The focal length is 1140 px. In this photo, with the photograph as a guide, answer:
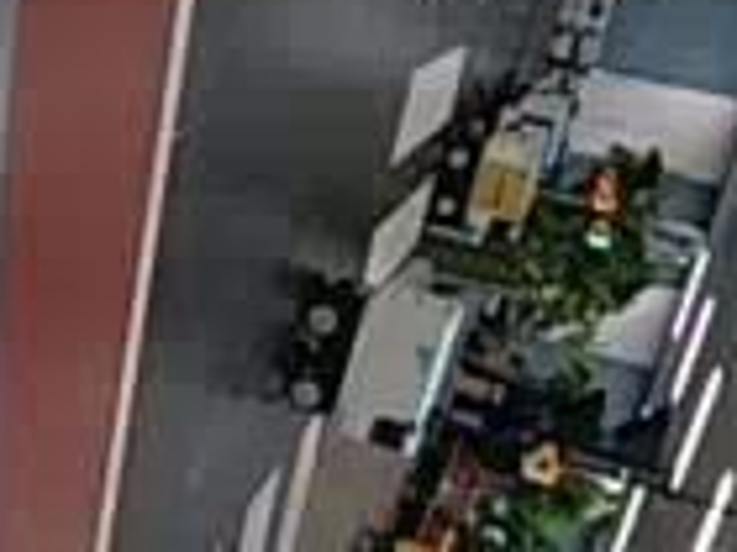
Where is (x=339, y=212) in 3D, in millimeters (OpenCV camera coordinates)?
(-173, -307, 5801)

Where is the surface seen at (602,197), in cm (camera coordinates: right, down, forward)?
(181.1, -61.3, 984.7)

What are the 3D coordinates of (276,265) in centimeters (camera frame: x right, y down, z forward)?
(-40.5, -4.1, 483.8)

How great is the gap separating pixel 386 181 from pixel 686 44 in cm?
911.6

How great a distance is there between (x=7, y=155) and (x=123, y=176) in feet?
2.171

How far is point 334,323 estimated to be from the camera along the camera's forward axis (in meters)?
5.549

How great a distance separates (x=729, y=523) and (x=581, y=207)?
276.6 cm

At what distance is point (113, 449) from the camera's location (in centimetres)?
336.0

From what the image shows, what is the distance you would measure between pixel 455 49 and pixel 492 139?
122.2cm

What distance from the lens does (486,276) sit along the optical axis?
899.2 centimetres

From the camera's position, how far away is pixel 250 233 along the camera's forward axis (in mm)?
4252

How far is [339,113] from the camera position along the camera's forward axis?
16.976 ft

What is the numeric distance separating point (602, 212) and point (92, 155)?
733.8cm

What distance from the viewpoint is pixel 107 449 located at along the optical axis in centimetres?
332.2

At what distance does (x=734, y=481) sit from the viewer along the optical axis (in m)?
8.901

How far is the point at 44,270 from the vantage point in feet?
8.356

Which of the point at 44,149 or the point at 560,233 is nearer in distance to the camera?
the point at 44,149

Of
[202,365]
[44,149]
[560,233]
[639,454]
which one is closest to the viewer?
[44,149]

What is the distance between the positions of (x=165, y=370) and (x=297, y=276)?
1.684 meters

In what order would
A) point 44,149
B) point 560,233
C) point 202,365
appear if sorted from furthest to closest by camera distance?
point 560,233 > point 202,365 > point 44,149

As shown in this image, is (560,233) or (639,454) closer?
(639,454)

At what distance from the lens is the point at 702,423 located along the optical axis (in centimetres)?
1095.5

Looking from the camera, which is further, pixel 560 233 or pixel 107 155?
pixel 560 233
